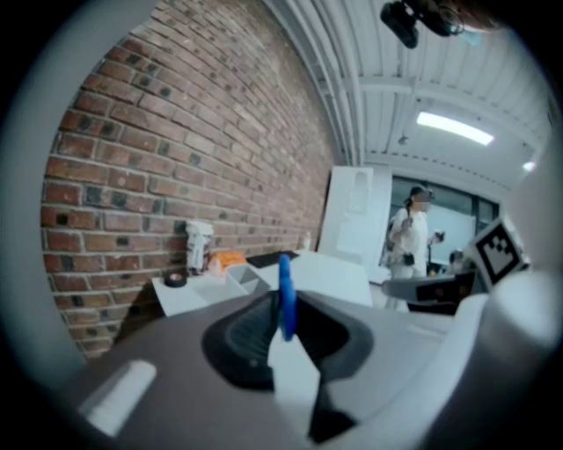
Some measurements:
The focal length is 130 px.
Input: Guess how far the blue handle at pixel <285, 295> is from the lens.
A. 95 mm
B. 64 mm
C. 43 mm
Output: A
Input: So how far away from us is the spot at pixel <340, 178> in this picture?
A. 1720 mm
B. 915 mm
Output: A
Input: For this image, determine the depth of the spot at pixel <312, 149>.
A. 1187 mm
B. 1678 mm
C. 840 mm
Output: A
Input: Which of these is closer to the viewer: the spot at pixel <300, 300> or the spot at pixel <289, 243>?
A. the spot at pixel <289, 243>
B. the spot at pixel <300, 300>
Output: B
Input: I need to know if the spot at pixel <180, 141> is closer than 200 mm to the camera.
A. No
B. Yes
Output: A
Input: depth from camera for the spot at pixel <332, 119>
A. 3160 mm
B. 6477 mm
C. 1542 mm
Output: C
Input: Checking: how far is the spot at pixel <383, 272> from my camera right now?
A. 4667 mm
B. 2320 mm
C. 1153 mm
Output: B
